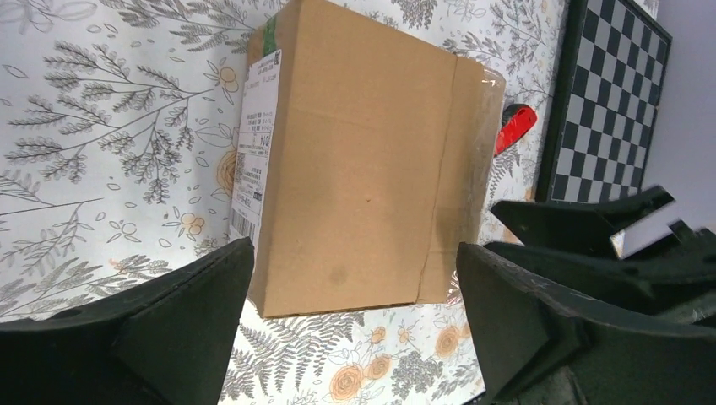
<question>By how much should the gripper move forward to bring its tips level with the floral table covering?</question>
<answer>Approx. 5.0 inches</answer>
<question>Let me know the depth of the small green sticker.</question>
<answer>Approx. 8.7 inches</answer>
<question>What distance lies between the brown corrugated-cardboard express box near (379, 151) and the tips of the gripper?</question>
<answer>Approx. 3.6 inches</answer>
<question>Looking at the image, is the small green sticker situated on the gripper's left or right?</question>
<answer>Left</answer>
<question>is the floral table covering on the gripper's right side
Write 1 for yes and 0 for no.</question>
<answer>0</answer>
